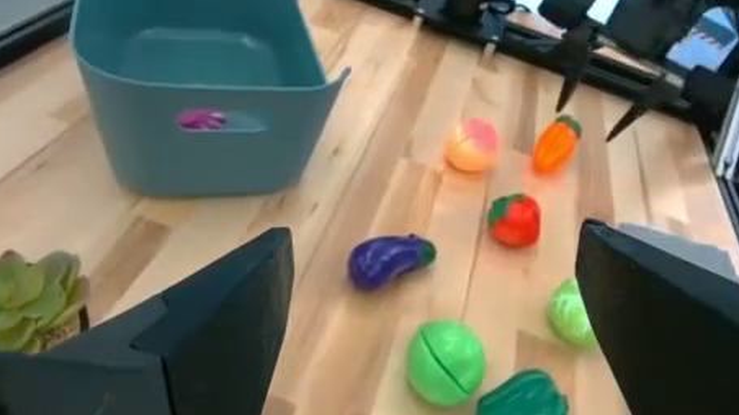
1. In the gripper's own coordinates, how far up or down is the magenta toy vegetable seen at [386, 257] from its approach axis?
Down 14.4 cm
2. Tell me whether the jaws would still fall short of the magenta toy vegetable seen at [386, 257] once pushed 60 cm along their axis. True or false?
False
